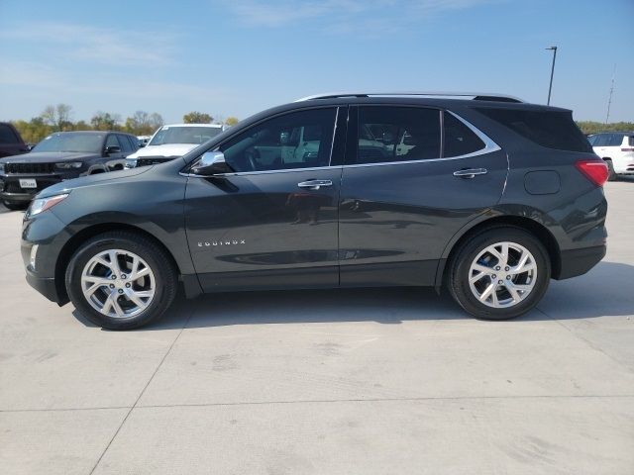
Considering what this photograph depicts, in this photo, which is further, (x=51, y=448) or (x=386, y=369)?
(x=386, y=369)

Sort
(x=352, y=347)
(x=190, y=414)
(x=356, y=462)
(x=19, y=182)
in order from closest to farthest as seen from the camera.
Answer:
(x=356, y=462) → (x=190, y=414) → (x=352, y=347) → (x=19, y=182)

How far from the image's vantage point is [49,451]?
2408mm

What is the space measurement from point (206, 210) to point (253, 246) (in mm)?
460

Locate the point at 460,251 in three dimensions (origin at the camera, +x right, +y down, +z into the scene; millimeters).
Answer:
(1180, 118, 3877)

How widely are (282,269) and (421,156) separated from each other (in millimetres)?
1448

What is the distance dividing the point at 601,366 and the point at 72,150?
10942mm

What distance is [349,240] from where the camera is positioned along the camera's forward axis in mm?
3764

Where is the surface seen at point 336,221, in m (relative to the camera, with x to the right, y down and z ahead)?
(0.15, -0.13, 3.72)

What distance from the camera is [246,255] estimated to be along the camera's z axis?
148 inches

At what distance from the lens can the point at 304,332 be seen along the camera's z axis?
3756 mm

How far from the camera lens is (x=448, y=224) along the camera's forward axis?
12.4ft

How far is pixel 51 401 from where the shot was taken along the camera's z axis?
9.41ft

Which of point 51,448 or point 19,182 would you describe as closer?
point 51,448

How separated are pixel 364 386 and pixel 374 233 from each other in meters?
1.27

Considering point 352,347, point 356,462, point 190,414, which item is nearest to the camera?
point 356,462

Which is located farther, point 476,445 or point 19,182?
point 19,182

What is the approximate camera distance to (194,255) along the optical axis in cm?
373

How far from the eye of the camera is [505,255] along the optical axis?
12.6 feet

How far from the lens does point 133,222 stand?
3652 mm

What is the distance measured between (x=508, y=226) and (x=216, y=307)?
2.66 m

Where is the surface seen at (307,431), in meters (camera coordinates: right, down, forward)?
(-0.05, 1.04, 2.53)

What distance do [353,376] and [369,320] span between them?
3.16 ft
